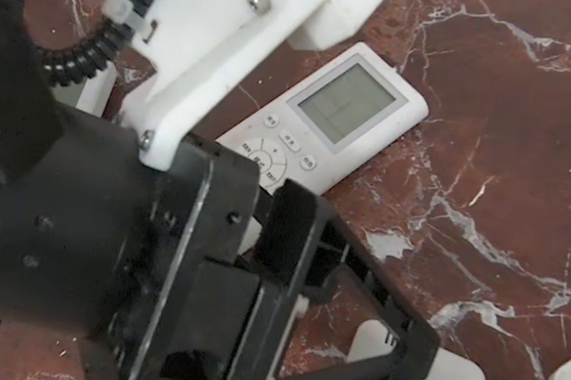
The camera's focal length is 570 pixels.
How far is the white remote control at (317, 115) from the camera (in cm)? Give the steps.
Real size ≈ 5.3 cm
Edges: (296, 85), (356, 169)
Size in the image = √((356 − 296)² + (169 − 85)²) = 103 px
Distance = focal length × real size ÷ size in the image = 570 × 5.3 ÷ 103 = 29.3 cm
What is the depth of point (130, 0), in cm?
15.0
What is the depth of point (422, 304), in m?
0.26
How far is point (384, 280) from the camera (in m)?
0.16
